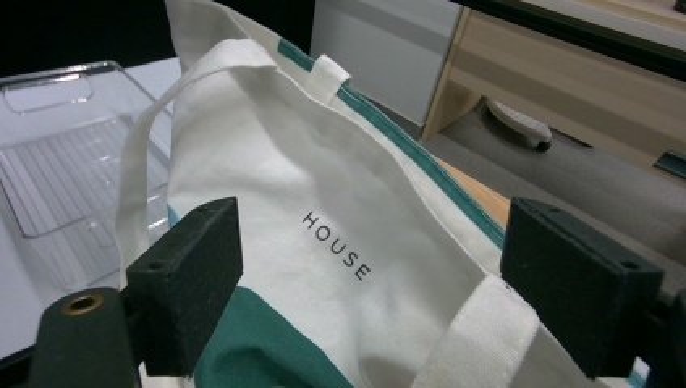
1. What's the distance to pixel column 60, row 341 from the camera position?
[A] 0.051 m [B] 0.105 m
A
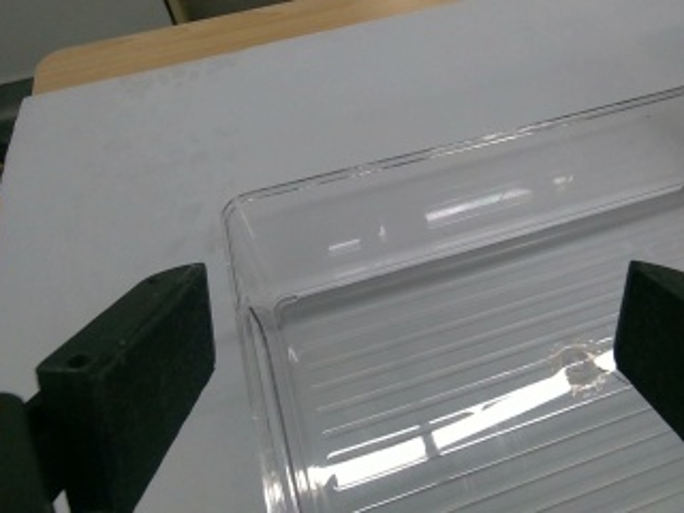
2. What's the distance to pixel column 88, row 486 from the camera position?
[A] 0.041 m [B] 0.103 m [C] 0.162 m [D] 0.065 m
D
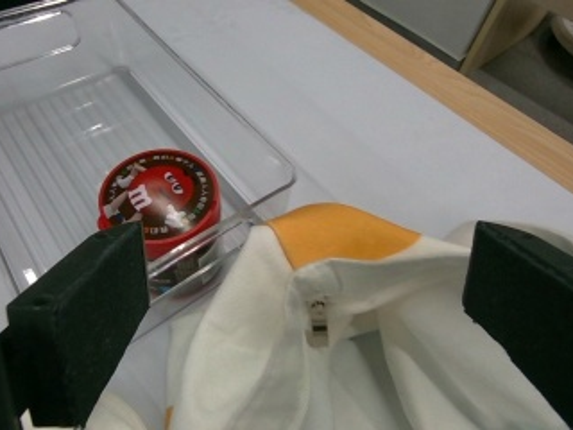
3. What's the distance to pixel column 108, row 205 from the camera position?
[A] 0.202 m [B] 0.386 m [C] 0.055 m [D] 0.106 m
A
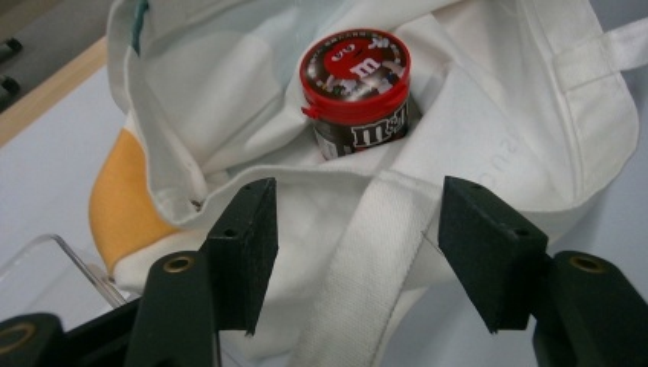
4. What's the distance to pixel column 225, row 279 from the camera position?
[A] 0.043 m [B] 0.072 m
B
